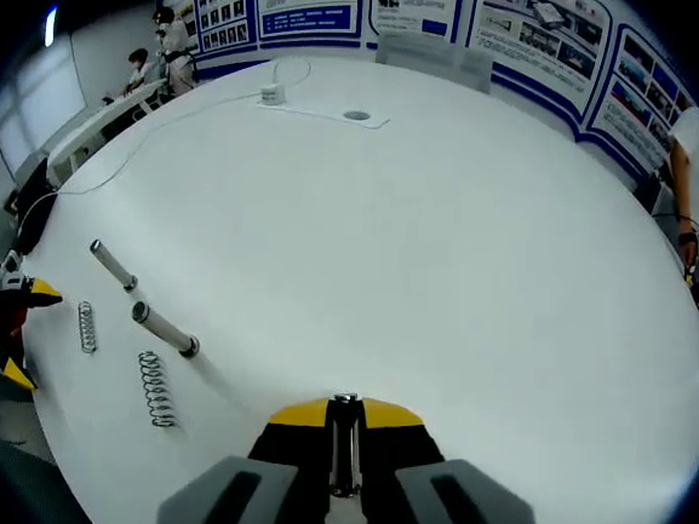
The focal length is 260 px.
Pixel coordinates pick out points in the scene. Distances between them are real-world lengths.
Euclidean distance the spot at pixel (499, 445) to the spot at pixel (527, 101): 79.8 inches
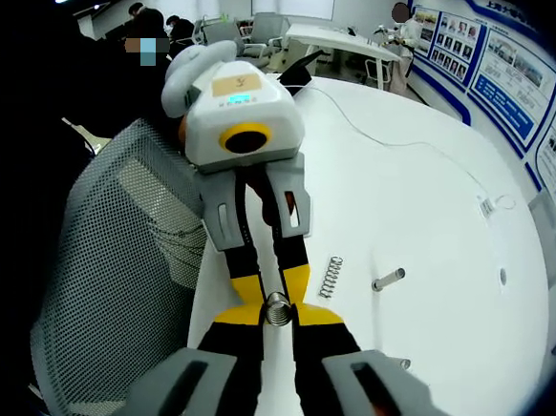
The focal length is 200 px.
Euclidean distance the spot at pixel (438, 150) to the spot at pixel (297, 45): 105.2 inches
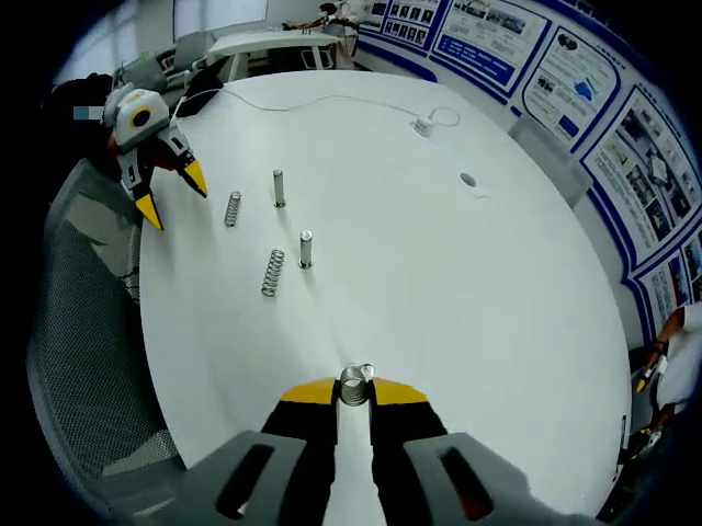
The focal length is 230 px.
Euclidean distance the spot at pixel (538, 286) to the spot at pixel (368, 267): 12.9 inches
